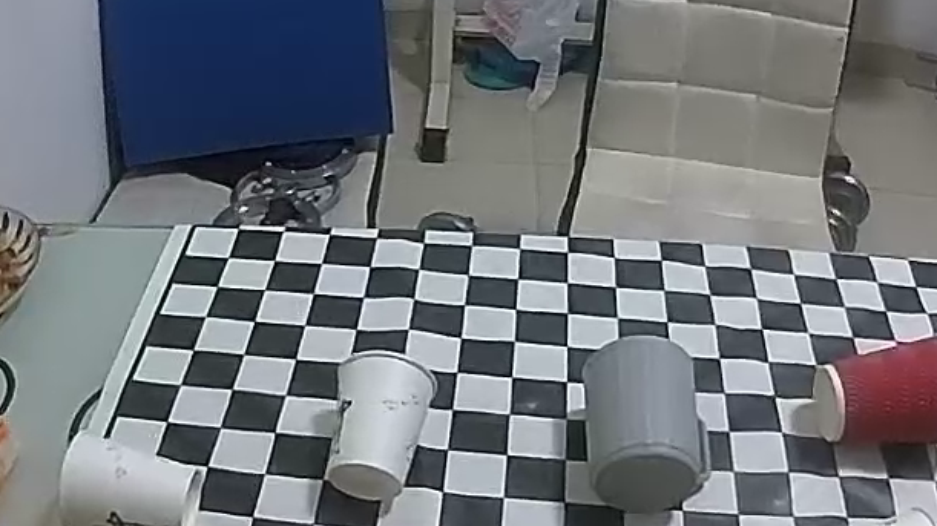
Query: Along the image's horizontal, which way should someone push the white paper cup at pixel [381, 424] to move it toward the grey mug, left or right?
Result: right
Query: If the white paper cup at pixel [381, 424] and the grey mug traded places, would the grey mug end up to the right or left of the white paper cup at pixel [381, 424]?
Result: left
Query: For someone behind the camera facing the same way, is the red cup at pixel [890, 390] on their right-hand side?
Result: yes
